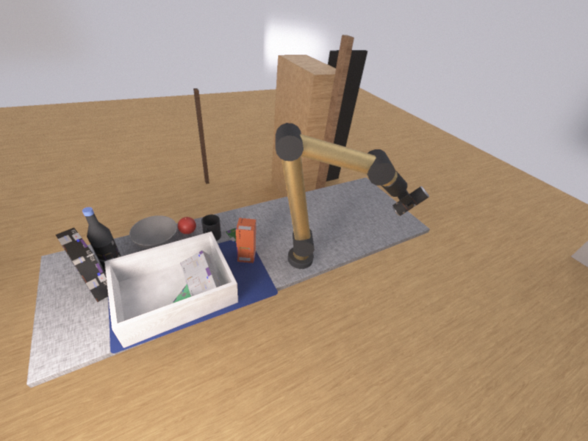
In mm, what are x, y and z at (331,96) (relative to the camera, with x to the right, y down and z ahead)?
(280, -933, 2183)

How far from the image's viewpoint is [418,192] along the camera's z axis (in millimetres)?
1100

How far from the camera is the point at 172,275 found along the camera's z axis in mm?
1196

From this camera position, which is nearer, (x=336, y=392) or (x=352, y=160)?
(x=352, y=160)

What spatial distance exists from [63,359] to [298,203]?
0.917 m

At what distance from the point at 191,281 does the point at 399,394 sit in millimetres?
1379

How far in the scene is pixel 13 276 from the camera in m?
1.990

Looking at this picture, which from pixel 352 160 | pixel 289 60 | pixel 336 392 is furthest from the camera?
pixel 289 60

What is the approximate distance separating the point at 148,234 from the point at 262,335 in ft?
3.146

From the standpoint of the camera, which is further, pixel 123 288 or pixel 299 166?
pixel 123 288

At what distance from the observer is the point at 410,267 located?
7.885 feet

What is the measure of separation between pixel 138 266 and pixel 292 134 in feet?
2.623

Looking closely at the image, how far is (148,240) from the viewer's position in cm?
132.7

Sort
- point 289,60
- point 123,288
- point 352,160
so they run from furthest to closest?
1. point 289,60
2. point 123,288
3. point 352,160

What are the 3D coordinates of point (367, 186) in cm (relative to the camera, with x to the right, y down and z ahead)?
(47.5, -22.0, 186.2)

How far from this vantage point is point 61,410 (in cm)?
144.8

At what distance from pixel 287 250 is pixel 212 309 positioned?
1.451ft

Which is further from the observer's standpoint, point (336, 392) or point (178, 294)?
point (336, 392)

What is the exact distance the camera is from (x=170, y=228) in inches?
53.71

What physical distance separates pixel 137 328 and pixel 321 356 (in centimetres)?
118.2

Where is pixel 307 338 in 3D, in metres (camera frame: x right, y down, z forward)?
(0.087, 0.755, 1.855)

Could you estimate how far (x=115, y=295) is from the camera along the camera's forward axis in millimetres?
997

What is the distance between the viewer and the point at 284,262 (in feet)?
4.310
